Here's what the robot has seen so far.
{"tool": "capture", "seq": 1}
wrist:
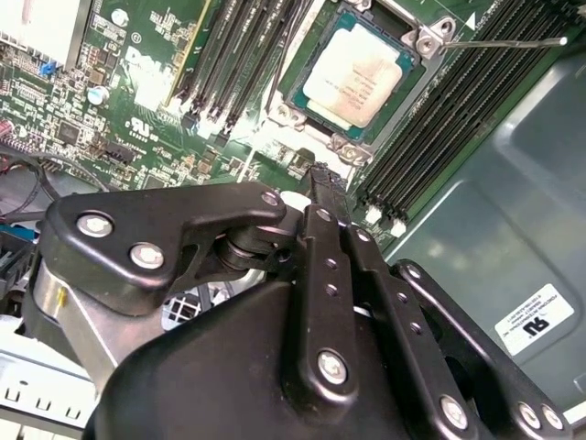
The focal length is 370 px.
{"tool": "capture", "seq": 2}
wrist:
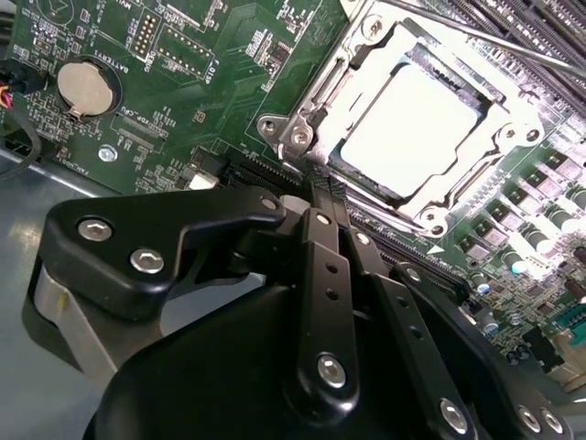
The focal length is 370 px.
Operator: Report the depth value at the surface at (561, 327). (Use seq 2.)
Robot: About 20.7 cm.
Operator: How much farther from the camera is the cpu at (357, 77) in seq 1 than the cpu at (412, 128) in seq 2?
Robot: 5.4 cm.
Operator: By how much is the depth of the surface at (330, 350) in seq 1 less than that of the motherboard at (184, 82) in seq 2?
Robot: 7.4 cm.
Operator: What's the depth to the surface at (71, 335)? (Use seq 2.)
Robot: About 7.1 cm.
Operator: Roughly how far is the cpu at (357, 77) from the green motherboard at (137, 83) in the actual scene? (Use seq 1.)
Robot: About 12.3 cm.
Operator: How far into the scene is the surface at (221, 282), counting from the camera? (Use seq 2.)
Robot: About 11.4 cm.
